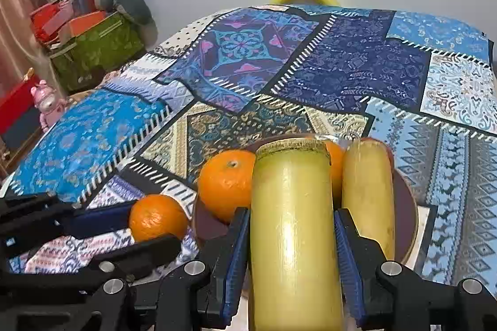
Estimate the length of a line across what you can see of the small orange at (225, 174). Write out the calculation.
Actual size: about 5.9 cm
Endpoints: (220, 220), (228, 150)
Size in pixels = sqrt((228 - 220)^2 + (220 - 150)^2) = 70 px
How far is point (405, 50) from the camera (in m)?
0.38
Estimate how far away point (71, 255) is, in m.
0.21
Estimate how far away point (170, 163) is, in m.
0.29
